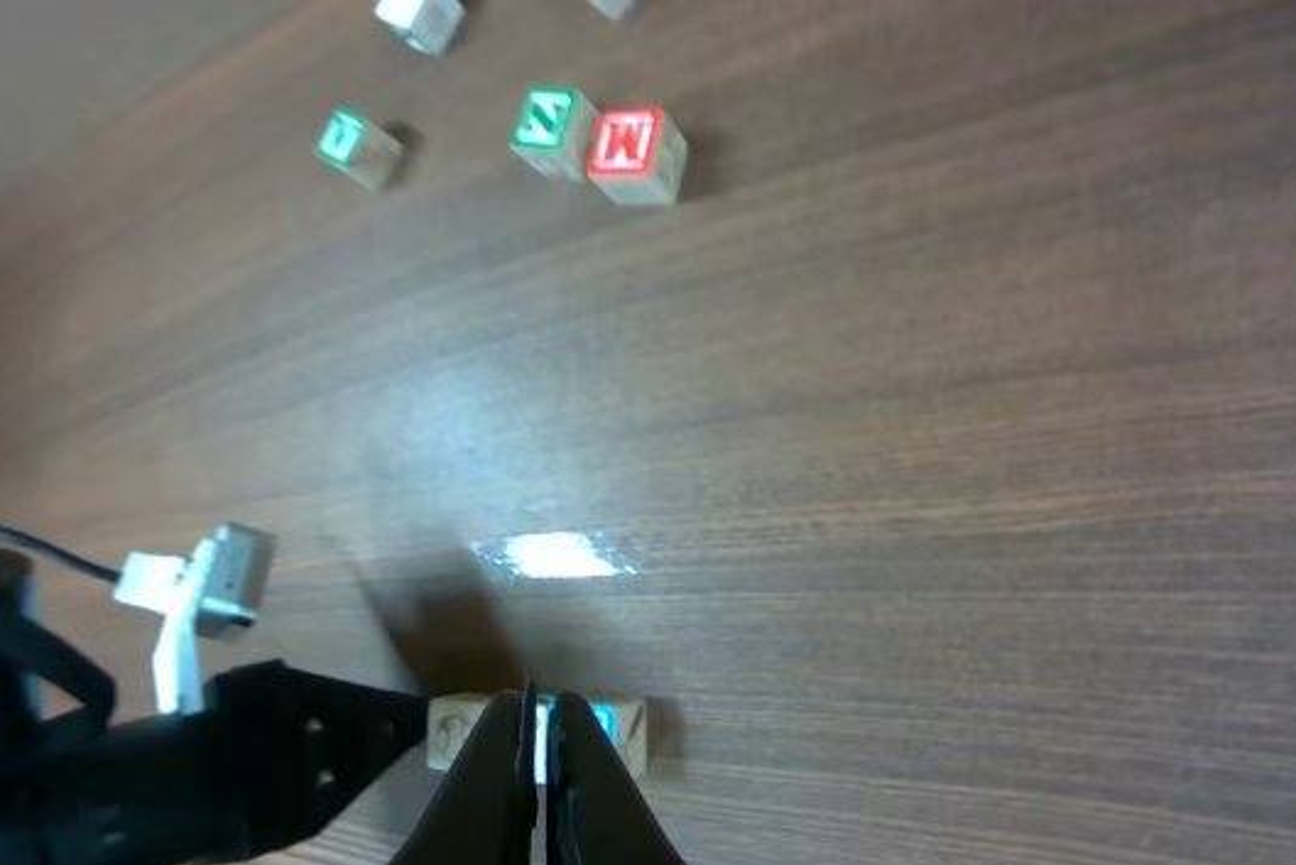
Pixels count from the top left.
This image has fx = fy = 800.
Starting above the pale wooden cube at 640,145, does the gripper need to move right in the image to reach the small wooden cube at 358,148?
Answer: no
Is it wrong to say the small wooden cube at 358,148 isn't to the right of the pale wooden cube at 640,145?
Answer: no
